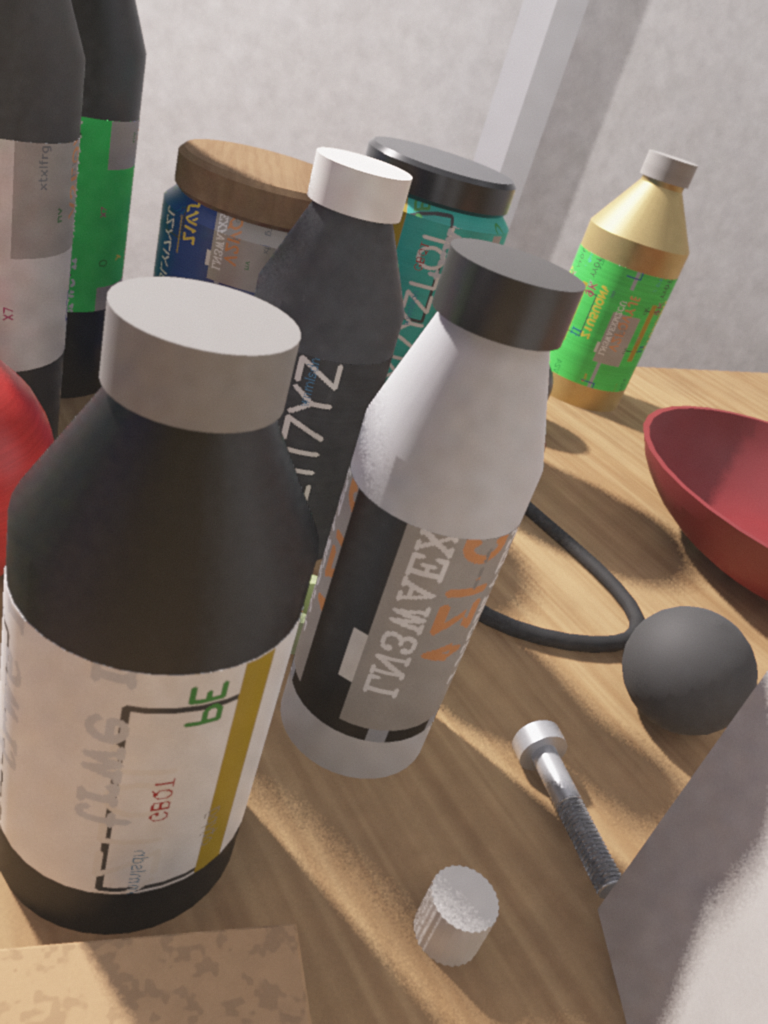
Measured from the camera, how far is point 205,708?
0.454ft

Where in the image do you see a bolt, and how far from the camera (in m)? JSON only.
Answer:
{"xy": [545, 758], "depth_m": 0.232}

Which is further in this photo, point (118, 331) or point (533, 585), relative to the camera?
point (533, 585)

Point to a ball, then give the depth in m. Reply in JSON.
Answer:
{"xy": [689, 670], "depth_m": 0.250}

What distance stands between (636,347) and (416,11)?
8.897 ft

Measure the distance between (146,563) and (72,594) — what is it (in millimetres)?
13

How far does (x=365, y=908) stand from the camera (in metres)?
0.189

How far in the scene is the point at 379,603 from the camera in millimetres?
190

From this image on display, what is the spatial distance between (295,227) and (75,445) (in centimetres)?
14.7

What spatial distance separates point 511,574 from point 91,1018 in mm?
228

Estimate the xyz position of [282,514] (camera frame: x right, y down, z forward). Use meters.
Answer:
(-0.017, 0.000, 0.135)

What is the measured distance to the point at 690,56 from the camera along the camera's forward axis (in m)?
3.054

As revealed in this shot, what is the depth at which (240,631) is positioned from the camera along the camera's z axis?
0.432ft

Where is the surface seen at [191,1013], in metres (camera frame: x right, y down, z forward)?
(-0.034, 0.088, 0.140)

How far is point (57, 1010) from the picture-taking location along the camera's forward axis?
0.134 meters

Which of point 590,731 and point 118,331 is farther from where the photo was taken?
point 590,731

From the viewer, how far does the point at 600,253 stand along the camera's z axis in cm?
48.4

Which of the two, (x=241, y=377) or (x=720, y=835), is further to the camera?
(x=720, y=835)

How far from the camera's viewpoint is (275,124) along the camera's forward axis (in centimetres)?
278.2
